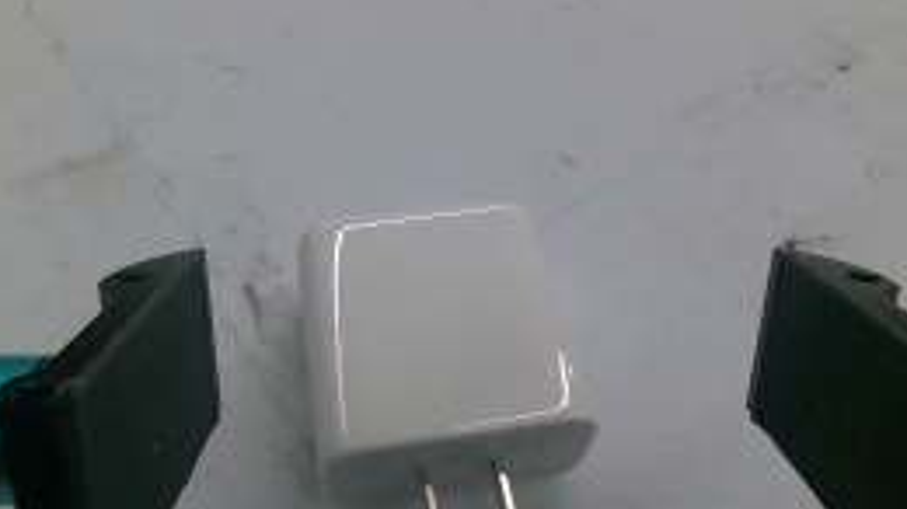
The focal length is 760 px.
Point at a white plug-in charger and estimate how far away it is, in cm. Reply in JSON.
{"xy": [448, 402], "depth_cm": 12.3}
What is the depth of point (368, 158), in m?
0.192
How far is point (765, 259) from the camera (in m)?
0.177
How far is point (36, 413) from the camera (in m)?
0.069
